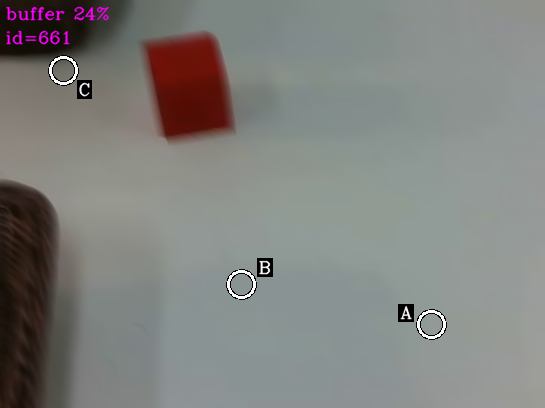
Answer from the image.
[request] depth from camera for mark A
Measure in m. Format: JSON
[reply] {"estimate_m": 0.45}
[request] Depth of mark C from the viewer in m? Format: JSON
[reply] {"estimate_m": 0.63}
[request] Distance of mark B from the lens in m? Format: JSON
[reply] {"estimate_m": 0.48}
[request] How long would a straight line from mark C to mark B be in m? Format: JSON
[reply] {"estimate_m": 0.25}
